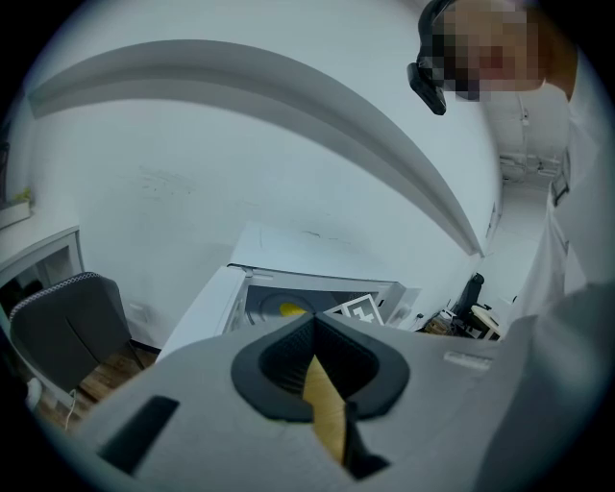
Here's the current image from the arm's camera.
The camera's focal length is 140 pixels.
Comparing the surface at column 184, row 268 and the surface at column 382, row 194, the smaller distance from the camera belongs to the surface at column 184, row 268.
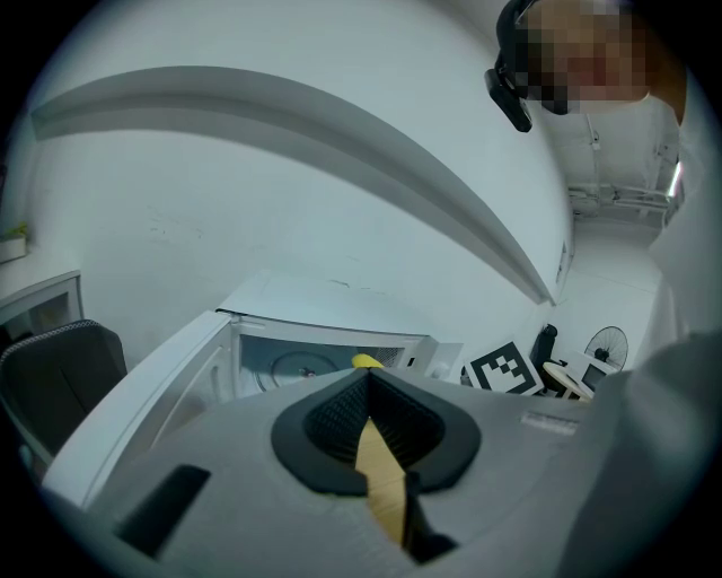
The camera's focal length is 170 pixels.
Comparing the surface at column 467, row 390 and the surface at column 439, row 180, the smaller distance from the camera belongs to the surface at column 467, row 390.
